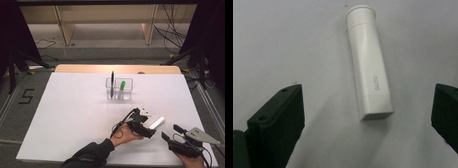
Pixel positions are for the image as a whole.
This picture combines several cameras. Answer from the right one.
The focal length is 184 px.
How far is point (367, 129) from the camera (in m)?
0.130
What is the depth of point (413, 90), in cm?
15.1
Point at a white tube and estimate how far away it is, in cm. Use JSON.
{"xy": [369, 63], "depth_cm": 12.9}
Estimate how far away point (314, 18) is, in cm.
17.2
